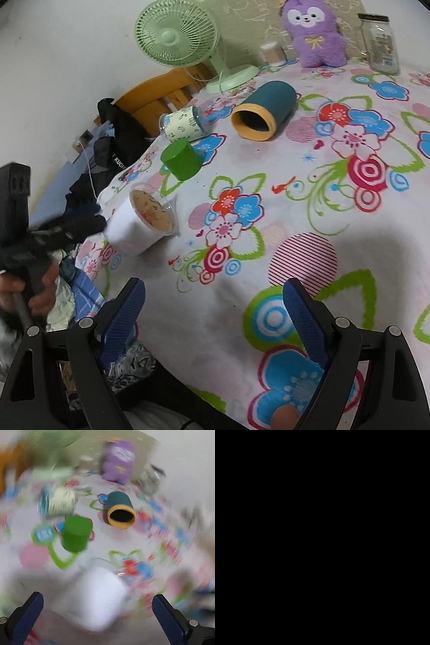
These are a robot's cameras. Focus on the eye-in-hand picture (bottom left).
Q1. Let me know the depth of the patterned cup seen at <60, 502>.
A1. About 0.239 metres.

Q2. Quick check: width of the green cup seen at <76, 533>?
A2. I'd put it at 0.049 metres.

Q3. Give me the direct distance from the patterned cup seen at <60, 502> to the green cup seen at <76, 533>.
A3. Approximately 0.087 metres.

